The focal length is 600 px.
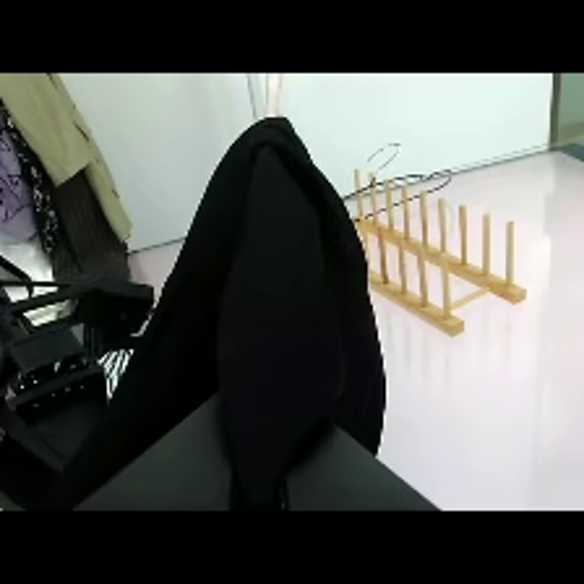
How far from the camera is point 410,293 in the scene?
0.831m

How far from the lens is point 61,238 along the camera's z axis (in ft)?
3.413

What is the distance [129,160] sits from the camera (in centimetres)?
110.2

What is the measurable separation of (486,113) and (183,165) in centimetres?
60.7

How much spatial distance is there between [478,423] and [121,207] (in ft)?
2.388

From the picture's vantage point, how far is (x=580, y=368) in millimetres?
647

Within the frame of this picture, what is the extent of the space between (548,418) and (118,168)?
32.97 inches

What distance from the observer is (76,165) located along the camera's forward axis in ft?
3.248

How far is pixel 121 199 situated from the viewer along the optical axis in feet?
3.701

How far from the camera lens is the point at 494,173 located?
118.7 centimetres

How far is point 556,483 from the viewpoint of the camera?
521 mm

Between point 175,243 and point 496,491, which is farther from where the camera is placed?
point 175,243

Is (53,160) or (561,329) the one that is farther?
(53,160)

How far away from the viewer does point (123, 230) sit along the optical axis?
1.082m

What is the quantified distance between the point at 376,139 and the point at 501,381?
2.204 ft

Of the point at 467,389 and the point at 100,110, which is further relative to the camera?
the point at 100,110

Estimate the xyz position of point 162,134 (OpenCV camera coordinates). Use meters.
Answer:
(-0.165, -0.347, 1.093)

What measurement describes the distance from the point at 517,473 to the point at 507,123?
0.901m

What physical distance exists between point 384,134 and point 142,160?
47.1 cm

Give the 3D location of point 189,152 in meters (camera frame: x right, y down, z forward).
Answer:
(-0.120, -0.320, 1.118)

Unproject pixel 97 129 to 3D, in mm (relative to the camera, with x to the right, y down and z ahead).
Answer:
(-278, -348, 1068)
